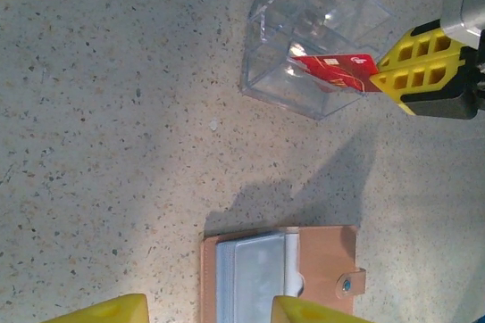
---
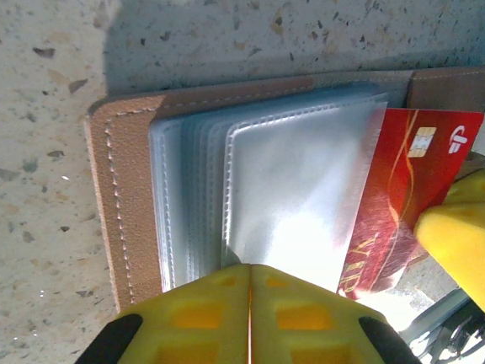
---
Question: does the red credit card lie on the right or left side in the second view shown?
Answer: right

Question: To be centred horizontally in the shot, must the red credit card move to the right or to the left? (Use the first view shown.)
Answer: left

